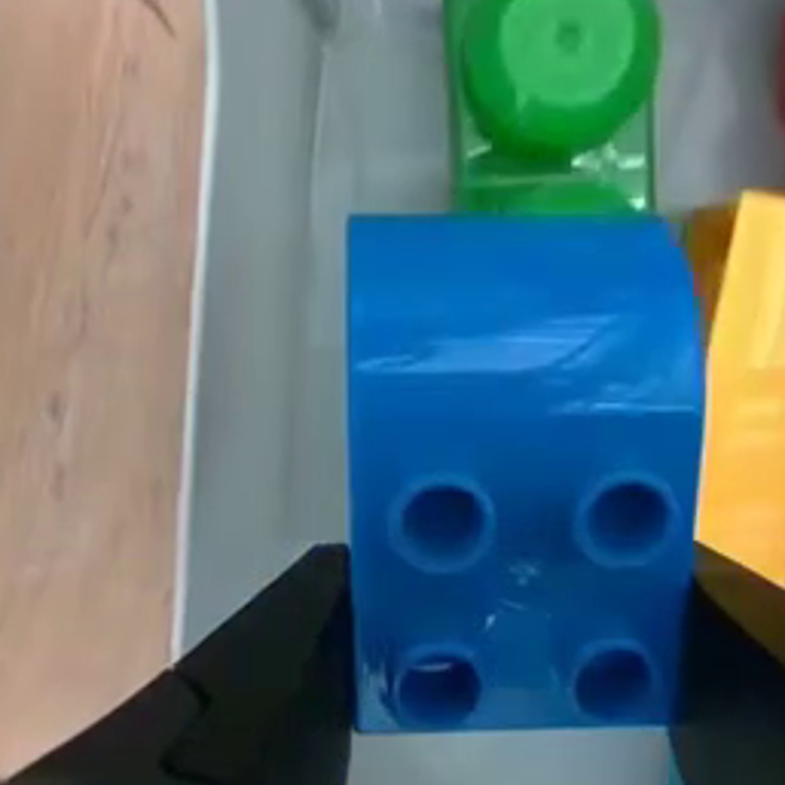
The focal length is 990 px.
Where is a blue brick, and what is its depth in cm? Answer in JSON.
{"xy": [526, 361], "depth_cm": 8.8}
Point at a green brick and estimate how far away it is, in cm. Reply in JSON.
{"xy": [560, 4], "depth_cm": 12.9}
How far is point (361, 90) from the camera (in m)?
0.17
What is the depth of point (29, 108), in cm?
17.7
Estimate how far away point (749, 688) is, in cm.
7.8
